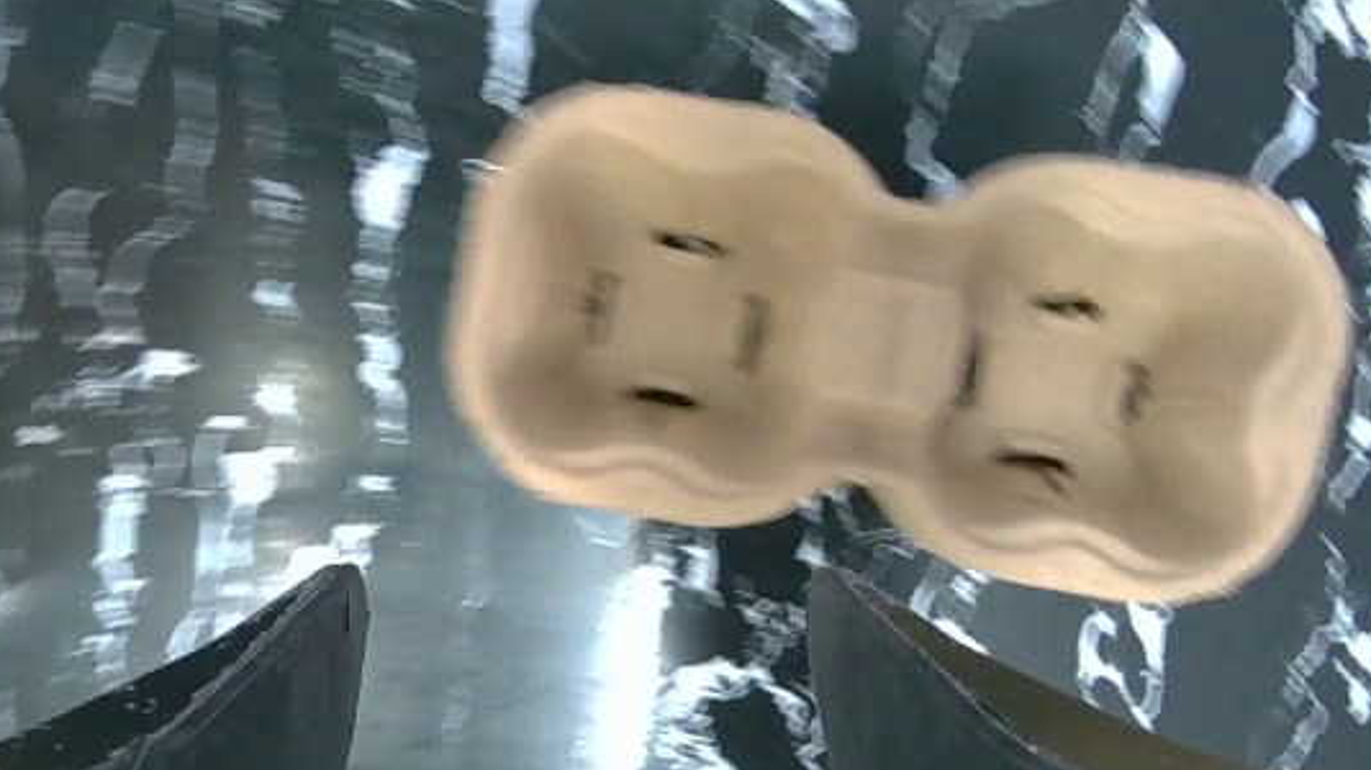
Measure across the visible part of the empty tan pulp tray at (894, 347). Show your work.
Actual span: about 21.7 cm
Edge pixels: (458, 264), (1333, 418)
Span in pixels = sqrt((1333 - 458)^2 + (418 - 264)^2) = 888 px
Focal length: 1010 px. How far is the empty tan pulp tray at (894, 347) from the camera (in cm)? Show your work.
Distance = focal length * actual span / span in pixels = 1010 * 21.7 / 888 = 24.7 cm
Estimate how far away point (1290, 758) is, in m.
0.33
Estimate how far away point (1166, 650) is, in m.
0.33
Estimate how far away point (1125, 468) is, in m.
0.28
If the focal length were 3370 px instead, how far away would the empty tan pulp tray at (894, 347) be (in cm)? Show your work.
Distance = focal length * actual span / span in pixels = 3370 * 21.7 / 888 = 82.4 cm
